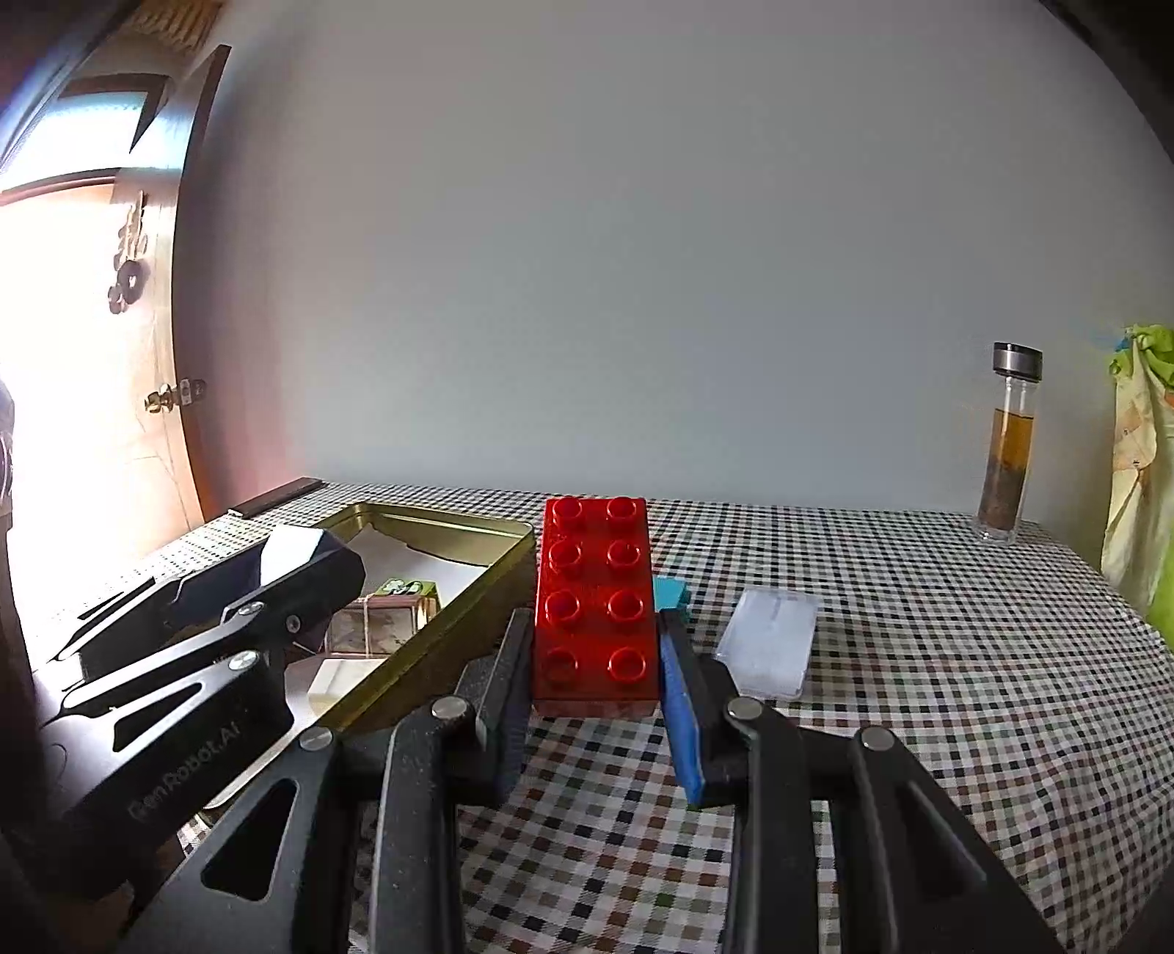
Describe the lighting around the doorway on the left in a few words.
Very bright and overexposed.
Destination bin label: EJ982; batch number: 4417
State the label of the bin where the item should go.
The item should go to the bin labelled EJ982.
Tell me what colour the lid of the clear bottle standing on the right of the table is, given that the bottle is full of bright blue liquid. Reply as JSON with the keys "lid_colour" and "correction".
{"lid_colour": "black and silver", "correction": "The liquid in the bottle is amber-brown, not bright blue."}
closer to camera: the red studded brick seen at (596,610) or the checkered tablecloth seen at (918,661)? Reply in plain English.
The nearer to the camera, of the red studded brick seen at (596,610) and the checkered tablecloth seen at (918,661), is the red studded brick.
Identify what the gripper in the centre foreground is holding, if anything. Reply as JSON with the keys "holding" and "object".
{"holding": true, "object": "red toy brick with round studs on its face"}
